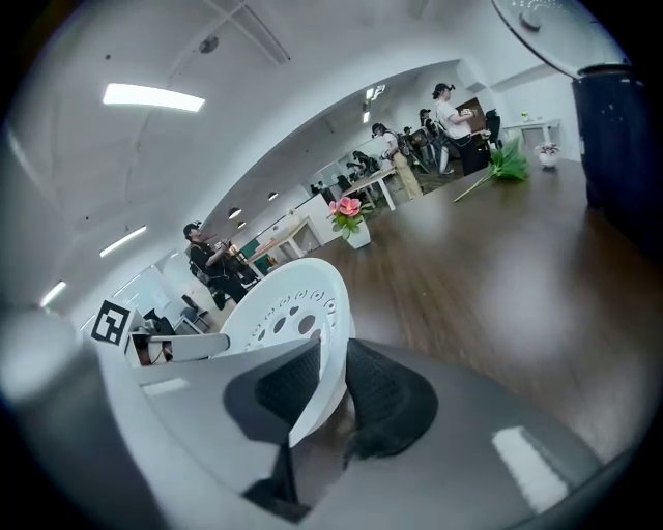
The depth of the surface at 204,182 minus the depth of the surface at 270,143 comes out to forty centimetres.
In this photo, of the surface at 217,143 and the surface at 337,278, the more distant one is the surface at 217,143.
In terms of distance to the camera, between the surface at 269,131 and the surface at 373,271 the larger belongs to the surface at 269,131.
